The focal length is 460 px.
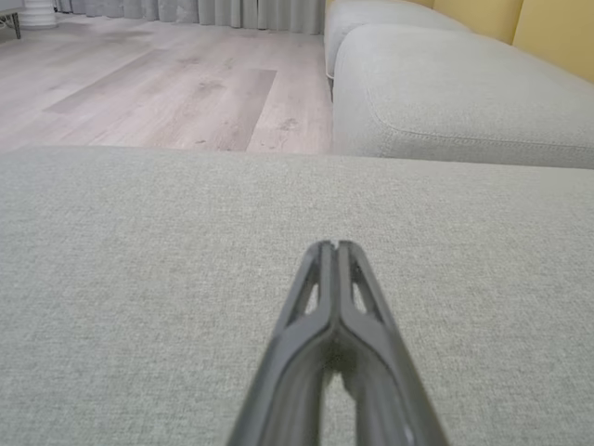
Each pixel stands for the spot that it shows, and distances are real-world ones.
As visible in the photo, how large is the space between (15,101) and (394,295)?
5.932 ft

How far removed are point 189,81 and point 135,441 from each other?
79.56 inches

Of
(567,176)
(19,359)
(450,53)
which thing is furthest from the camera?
(450,53)

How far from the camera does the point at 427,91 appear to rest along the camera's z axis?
73.2cm

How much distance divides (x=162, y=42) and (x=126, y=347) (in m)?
2.900

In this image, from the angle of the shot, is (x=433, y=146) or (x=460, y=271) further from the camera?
(x=433, y=146)

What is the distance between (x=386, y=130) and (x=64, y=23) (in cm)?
325.6

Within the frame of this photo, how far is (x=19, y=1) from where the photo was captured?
2.540 meters

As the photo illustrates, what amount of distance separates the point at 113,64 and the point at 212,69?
457mm

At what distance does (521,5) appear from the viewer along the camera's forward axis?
149.2cm

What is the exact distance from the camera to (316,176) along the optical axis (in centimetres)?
38.1

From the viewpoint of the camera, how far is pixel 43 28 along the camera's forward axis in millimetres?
2889

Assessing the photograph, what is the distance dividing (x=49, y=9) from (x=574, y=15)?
9.637 feet

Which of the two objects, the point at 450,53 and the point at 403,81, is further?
the point at 450,53

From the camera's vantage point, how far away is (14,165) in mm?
396

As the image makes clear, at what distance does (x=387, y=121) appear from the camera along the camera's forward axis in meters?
0.670

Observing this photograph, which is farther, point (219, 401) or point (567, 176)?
point (567, 176)

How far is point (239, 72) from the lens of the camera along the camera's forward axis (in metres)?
2.206

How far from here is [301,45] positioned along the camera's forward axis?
2.951 metres

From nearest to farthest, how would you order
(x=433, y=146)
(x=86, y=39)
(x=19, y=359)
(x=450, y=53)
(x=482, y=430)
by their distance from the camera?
(x=482, y=430)
(x=19, y=359)
(x=433, y=146)
(x=450, y=53)
(x=86, y=39)

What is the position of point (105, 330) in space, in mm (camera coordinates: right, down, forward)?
(-90, 50, 219)

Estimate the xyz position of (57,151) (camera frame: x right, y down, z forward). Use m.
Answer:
(-0.221, -0.066, 0.432)

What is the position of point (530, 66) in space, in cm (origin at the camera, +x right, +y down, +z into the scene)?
(52.1, -35.1, 96.5)
